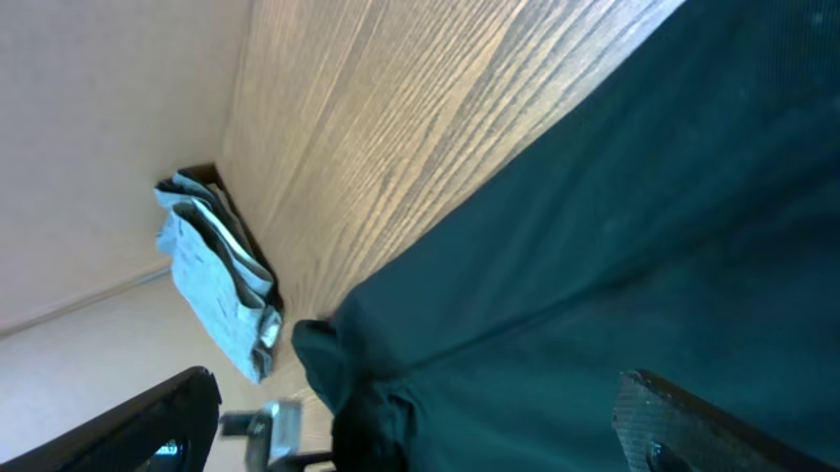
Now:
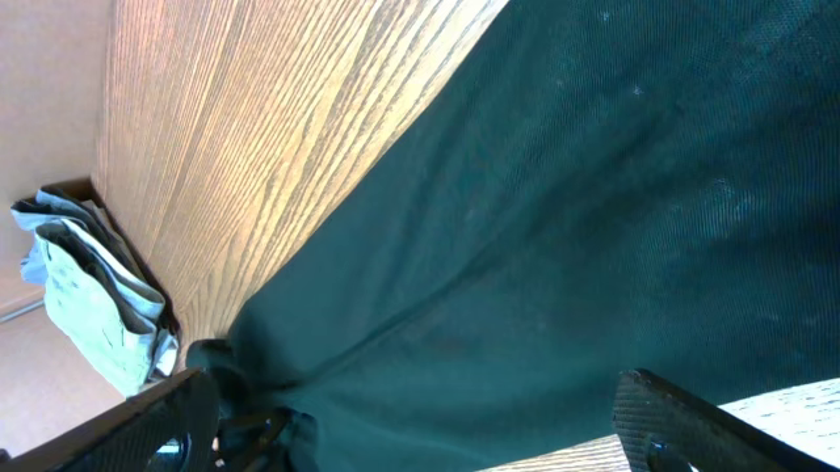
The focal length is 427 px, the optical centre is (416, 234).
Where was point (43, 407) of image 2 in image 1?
[165, 361]
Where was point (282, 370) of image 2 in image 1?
[385, 359]
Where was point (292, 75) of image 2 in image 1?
[420, 74]
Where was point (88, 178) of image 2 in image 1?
[213, 164]
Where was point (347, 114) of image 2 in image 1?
[475, 115]
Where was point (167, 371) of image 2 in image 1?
[269, 344]
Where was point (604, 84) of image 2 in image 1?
[796, 93]
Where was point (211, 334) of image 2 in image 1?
[314, 316]
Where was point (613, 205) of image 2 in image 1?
[789, 227]
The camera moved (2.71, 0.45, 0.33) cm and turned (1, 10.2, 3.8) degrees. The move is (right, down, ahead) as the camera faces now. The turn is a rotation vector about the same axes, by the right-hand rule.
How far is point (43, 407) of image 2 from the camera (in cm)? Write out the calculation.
Match in image 1: (165, 361)
Lens distortion: small
Corrected for the turn = (165, 361) rotated by (-1, -10.2, -3.8) degrees = (59, 408)
Parallax in x = 59 − 43 = 16 px
Pixels from centre = 59 − 416 = -357 px
Depth = (focal length × move right − pixels from centre × move ahead) ÷ parallax = (427 × 2.71 − (-357) × 0.33) ÷ 16 = (1157.17 − (-117.81)) ÷ 16 = 1274.98 ÷ 16 = 79.7 cm
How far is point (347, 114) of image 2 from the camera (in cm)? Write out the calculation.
Match in image 1: (475, 115)
Lens distortion: small
Corrected for the turn = (475, 115) rotated by (-1, -10.2, -3.8) degrees = (391, 123)
Parallax in x = 391 − 347 = 44 px
Pixels from centre = 391 − 416 = -25 px
Depth = (focal length × move right − pixels from centre × move ahead) ÷ parallax = (427 × 2.71 − (-25) × 0.33) ÷ 44 = (1157.17 − (-8.25)) ÷ 44 = 1165.42 ÷ 44 = 26.5 cm
